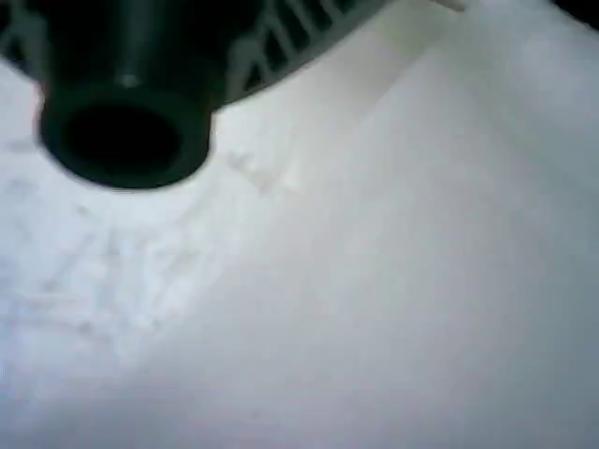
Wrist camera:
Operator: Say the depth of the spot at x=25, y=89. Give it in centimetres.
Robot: 17.7 centimetres
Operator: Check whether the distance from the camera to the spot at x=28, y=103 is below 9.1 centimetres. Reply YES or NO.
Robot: NO
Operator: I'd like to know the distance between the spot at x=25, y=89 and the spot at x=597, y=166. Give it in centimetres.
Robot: 24.0 centimetres
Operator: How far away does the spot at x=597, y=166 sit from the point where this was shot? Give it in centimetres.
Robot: 17.7 centimetres
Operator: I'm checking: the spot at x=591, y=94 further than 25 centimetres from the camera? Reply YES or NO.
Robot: NO
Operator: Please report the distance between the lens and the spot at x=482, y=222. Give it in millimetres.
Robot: 194 millimetres
